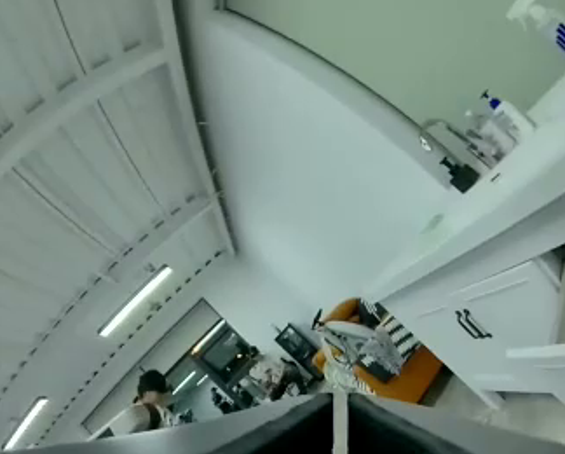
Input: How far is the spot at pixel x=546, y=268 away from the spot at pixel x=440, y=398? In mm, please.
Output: roughly 1249 mm
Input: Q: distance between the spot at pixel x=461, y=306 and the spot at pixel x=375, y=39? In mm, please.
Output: roughly 1080 mm
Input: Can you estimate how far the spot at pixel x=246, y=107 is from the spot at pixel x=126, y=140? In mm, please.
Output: roughly 1122 mm
